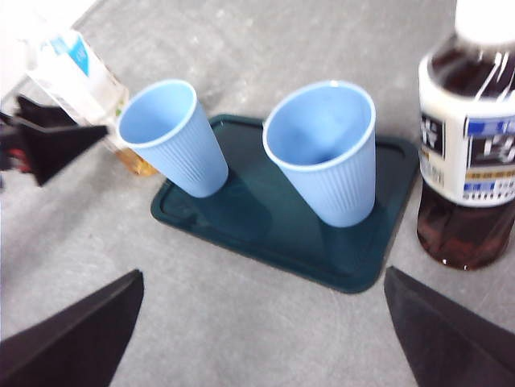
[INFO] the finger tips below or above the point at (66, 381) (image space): above
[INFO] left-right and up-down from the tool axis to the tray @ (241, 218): left 2 cm, then down 9 cm
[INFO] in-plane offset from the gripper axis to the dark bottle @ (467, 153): right 10 cm, then up 3 cm
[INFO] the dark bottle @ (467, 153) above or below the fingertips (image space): above
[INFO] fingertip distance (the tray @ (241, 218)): 26 cm
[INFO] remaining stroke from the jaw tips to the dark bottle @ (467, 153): 6 cm
